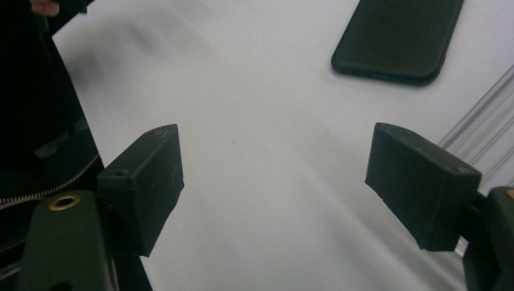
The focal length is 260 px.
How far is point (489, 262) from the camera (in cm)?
6.2
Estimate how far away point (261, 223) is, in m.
0.180
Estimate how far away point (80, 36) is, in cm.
42.7
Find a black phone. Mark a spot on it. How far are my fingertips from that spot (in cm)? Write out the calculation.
Where the fingertips would meet: at (277, 160), depth: about 11.2 cm
Black phone: at (398, 36), depth: about 20.1 cm
Forward = object depth - fingertip depth = 20.1 - 11.2 = 8.9 cm
Right of the fingertips: about 10.0 cm
Down from the fingertips: about -9.0 cm
Total distance = sqrt(forward^2 + right^2 + down^2) = sqrt(8.9^2 + 10.0^2 + (-9.0)^2) = 16.1 cm
